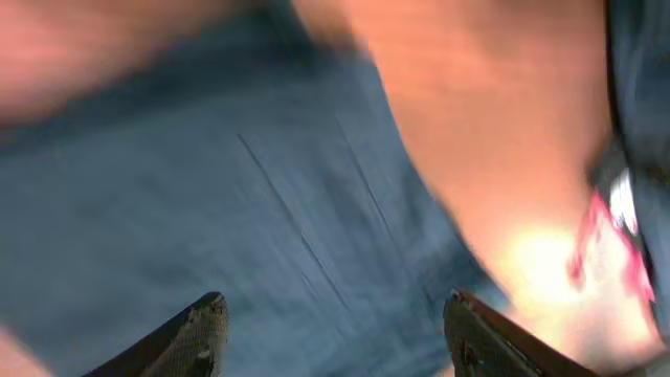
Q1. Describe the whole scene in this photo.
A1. A dark blue piece of fabric with long seams or creases lies across a warm brown surface, and two black gripper fingers reach in from the bottom edge. At the right are another dark item and something pink and white, near a bright glare on the surface. Much of the picture is blurry.

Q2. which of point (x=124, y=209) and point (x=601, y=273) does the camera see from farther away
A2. I'd go with point (x=601, y=273).

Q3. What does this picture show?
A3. It shows a gripper's two black fingers over a dark blue piece of fabric spread on a brown surface, with dark and pink items off to the right.

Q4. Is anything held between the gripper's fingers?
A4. No, the fingers are apart with nothing gripped.

